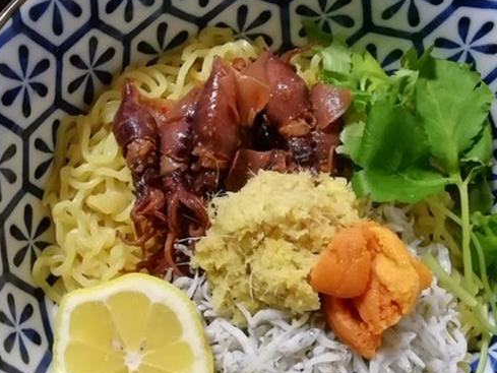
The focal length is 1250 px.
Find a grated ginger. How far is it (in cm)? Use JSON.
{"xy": [271, 240], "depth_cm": 42.4}
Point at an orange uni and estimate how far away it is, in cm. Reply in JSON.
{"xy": [367, 284], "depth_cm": 41.7}
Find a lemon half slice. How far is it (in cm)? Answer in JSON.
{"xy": [132, 357], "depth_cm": 42.0}
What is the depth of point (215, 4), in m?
0.460
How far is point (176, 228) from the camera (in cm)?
44.2
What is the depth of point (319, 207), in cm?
42.6
